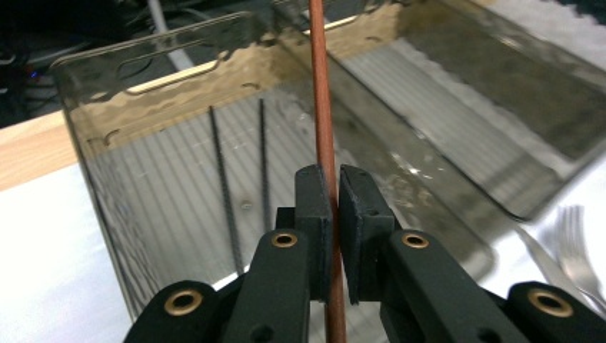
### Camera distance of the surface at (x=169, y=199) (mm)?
Somewhere near 241 mm.

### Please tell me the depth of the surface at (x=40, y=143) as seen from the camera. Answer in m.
Roughly 0.268 m from the viewpoint.

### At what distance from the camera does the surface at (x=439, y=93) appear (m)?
It's 0.332 m away.

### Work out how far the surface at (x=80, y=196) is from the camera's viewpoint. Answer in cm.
Its depth is about 24.0 cm.

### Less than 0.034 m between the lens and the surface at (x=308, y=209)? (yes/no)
No

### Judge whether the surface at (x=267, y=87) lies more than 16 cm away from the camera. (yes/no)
Yes

